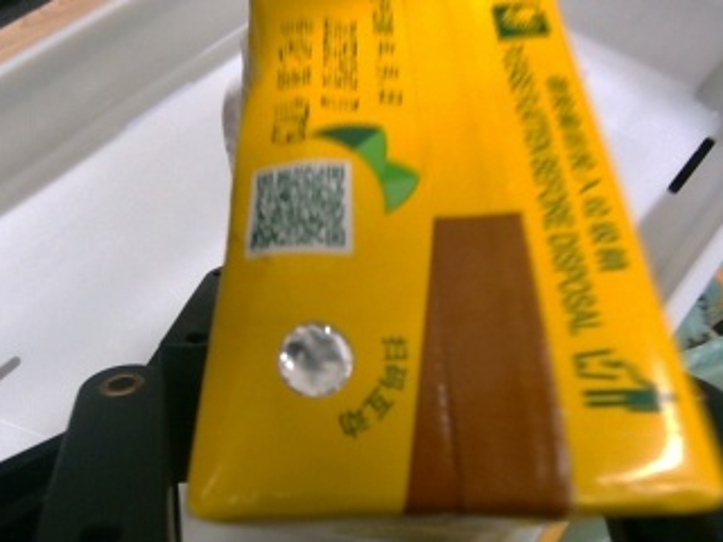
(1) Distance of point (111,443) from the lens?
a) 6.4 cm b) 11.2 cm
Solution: a) 6.4 cm
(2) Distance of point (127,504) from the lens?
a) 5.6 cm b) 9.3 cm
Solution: a) 5.6 cm
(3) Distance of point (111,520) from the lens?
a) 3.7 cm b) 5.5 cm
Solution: b) 5.5 cm
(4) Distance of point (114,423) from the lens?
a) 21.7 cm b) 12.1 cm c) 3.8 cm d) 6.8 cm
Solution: d) 6.8 cm
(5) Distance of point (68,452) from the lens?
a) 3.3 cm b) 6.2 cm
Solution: b) 6.2 cm
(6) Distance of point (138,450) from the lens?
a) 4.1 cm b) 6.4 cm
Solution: b) 6.4 cm
